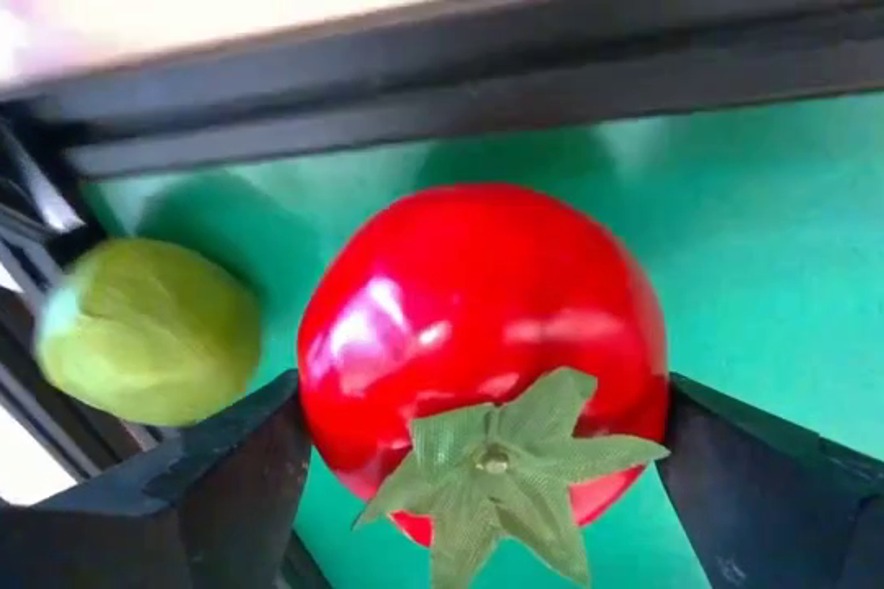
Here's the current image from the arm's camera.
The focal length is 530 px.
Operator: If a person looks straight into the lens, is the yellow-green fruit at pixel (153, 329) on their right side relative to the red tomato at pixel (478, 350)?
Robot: yes
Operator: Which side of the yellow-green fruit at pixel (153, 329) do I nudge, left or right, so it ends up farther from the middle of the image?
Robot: right
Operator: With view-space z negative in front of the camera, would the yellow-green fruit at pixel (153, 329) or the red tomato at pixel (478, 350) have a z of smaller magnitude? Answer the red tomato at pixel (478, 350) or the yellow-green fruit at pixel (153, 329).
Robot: the red tomato
